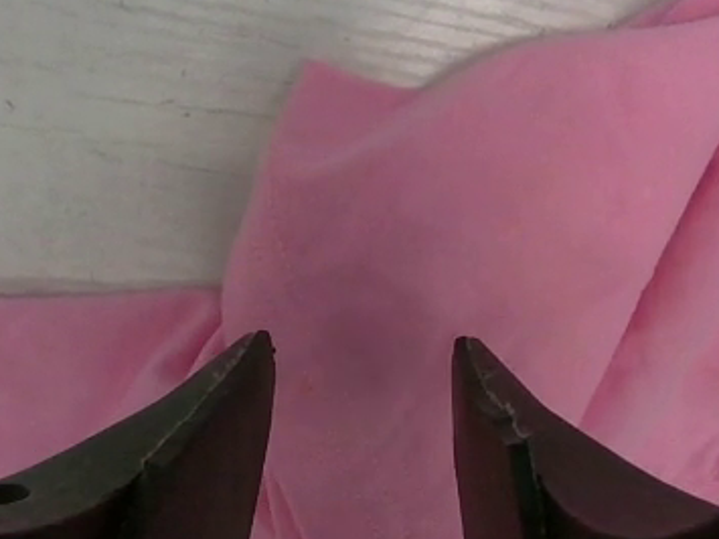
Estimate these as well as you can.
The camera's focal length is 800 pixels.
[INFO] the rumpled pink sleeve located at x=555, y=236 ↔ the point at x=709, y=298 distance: 4.3 centimeters
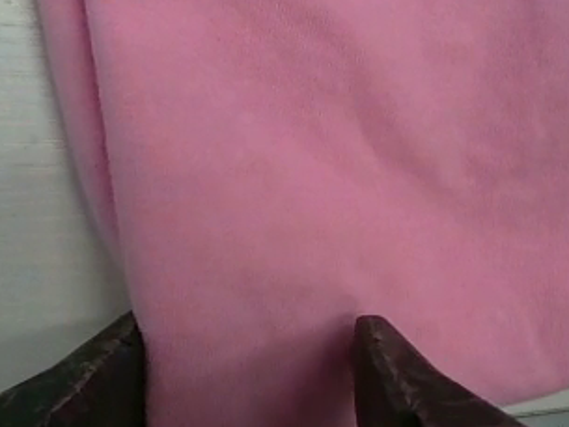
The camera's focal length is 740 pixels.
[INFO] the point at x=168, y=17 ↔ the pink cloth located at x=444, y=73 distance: 6.0 centimeters
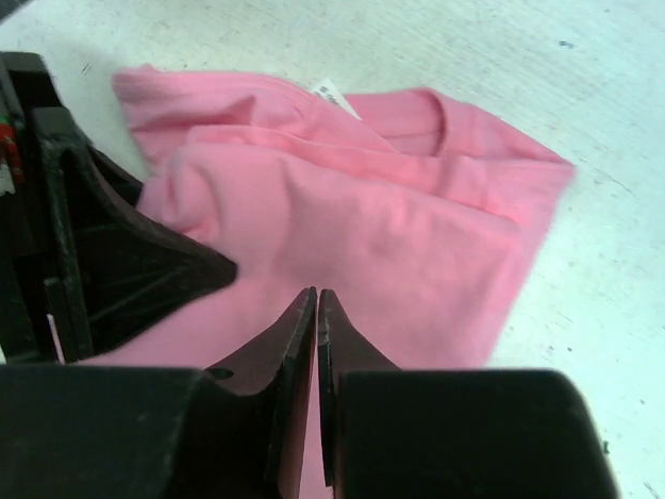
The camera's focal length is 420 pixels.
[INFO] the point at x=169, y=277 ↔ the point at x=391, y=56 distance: 16.6 centimeters
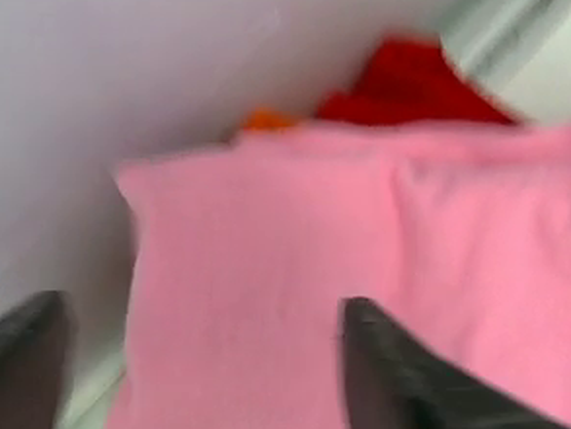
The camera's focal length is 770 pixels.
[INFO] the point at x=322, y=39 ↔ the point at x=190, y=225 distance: 10.8 centimeters
